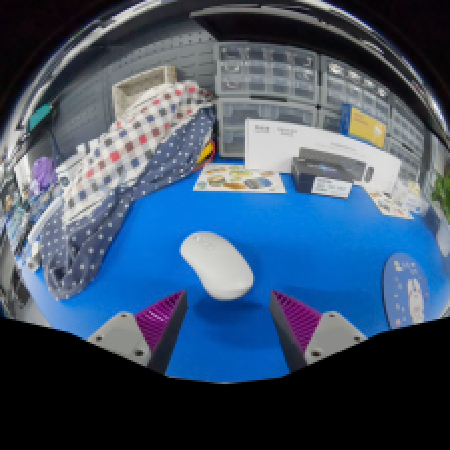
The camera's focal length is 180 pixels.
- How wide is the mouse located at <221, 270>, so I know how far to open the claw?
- Best guess: 5.8 centimetres.
